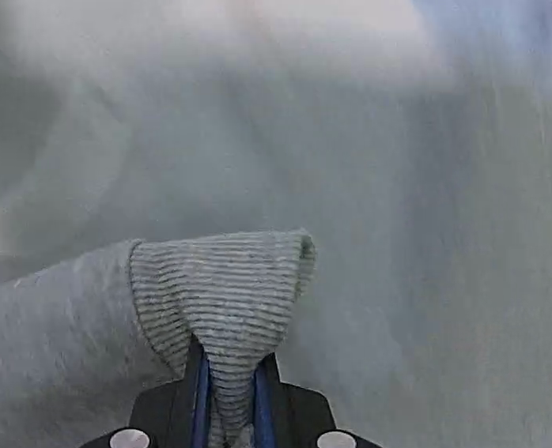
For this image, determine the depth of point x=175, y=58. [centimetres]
About 18.0 centimetres from the camera.
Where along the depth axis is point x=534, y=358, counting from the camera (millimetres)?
The depth is 151 millimetres.
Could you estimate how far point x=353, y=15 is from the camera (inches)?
Around 6.9 inches.
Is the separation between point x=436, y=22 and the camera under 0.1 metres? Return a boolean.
false
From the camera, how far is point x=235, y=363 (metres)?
I'd estimate 0.101 metres.
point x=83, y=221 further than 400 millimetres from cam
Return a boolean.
false
